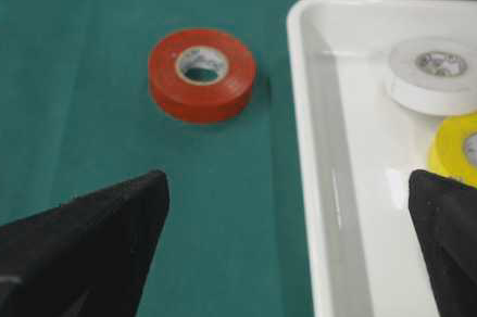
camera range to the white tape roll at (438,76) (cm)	49
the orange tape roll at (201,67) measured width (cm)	7
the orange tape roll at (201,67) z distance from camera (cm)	50
